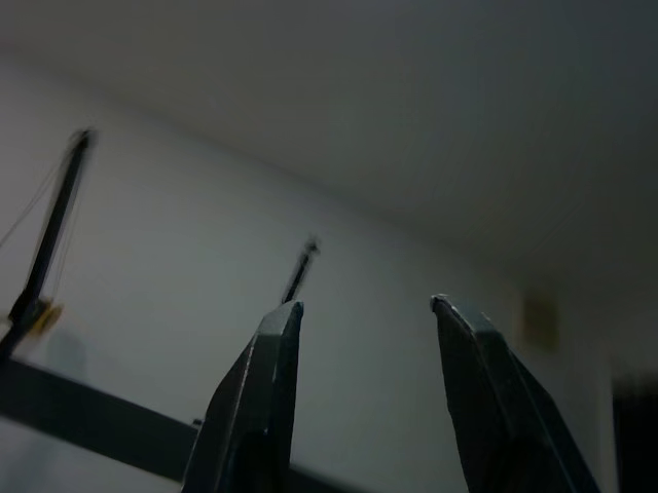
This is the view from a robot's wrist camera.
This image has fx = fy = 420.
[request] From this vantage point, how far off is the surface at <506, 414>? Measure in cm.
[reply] 6.9
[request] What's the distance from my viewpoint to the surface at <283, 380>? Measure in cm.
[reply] 8.1
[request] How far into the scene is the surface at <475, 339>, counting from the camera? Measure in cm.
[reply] 8.4
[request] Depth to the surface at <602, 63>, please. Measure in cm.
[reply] 84.7
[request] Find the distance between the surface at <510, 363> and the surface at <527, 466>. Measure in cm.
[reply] 1.9
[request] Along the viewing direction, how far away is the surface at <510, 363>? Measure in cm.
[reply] 7.8
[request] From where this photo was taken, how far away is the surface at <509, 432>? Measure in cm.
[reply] 6.6
